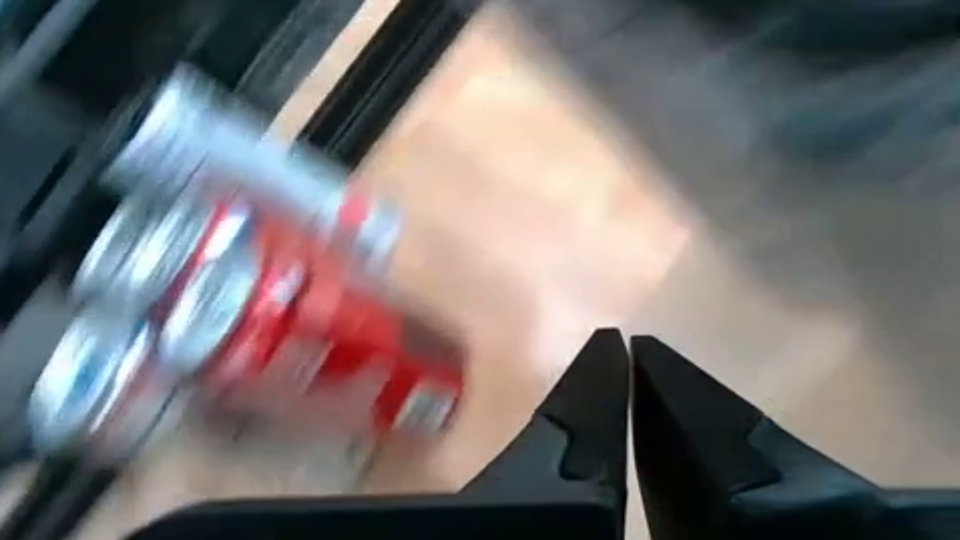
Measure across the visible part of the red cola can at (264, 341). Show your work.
Physical size: about 7.8 cm
Edges: (218, 403), (334, 249)
Apparent size = sqrt((334 - 218)^2 + (403 - 249)^2) = 193 px
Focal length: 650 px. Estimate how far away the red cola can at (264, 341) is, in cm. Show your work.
Depth = focal length * physical size / apparent size = 650 * 7.8 / 193 = 26.3 cm
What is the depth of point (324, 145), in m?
0.503
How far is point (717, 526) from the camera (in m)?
0.062
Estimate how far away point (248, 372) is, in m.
0.245
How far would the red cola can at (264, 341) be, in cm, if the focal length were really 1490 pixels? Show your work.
Depth = focal length * physical size / apparent size = 1490 * 7.8 / 193 = 60.2 cm
